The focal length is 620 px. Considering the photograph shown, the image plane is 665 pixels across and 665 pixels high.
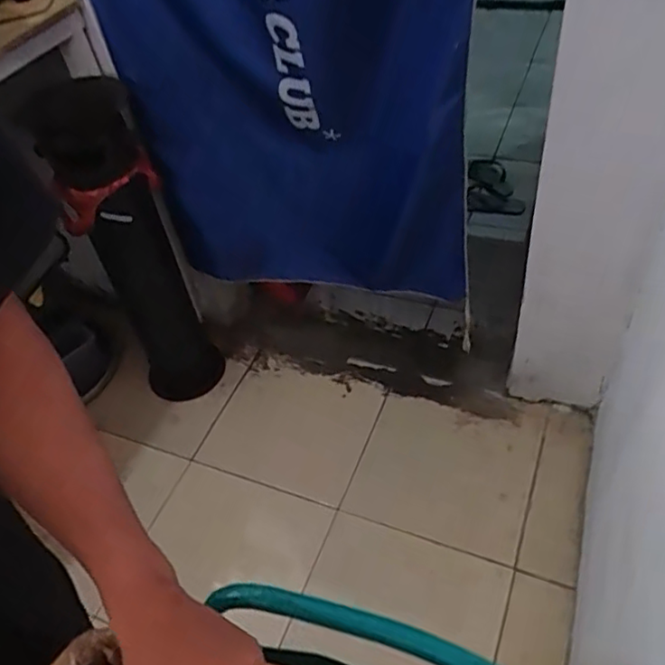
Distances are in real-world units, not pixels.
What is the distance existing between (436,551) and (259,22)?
1.094m

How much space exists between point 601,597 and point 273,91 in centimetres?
119.6

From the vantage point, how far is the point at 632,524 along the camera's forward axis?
1260 mm

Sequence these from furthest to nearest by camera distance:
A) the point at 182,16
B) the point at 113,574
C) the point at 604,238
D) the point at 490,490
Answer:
the point at 490,490, the point at 604,238, the point at 182,16, the point at 113,574

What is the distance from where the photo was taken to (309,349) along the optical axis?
1854mm

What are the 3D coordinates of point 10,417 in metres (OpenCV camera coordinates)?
(-0.220, 0.058, 0.425)

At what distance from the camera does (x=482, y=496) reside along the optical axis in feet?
4.625

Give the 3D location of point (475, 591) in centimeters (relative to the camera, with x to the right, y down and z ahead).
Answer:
(30.0, 54.2, 130.1)

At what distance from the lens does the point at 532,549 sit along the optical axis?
1298 mm

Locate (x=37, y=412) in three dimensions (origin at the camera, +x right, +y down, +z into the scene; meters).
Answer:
(-0.203, 0.055, 0.427)

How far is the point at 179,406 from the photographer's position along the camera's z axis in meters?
1.631

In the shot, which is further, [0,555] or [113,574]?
[0,555]

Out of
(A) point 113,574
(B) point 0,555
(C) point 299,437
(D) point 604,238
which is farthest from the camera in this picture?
(C) point 299,437

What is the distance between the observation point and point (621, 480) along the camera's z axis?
1.305 meters

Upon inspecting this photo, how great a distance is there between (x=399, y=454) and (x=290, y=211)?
631mm

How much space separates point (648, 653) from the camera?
3.953ft

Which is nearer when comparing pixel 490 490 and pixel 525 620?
pixel 525 620

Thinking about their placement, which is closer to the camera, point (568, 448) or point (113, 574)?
point (113, 574)

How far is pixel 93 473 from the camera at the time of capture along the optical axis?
43.4 cm

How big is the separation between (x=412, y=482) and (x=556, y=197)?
0.708 meters

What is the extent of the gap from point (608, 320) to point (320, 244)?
65.5cm

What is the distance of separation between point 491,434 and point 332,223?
0.633m

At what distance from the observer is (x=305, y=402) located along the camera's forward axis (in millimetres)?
1633
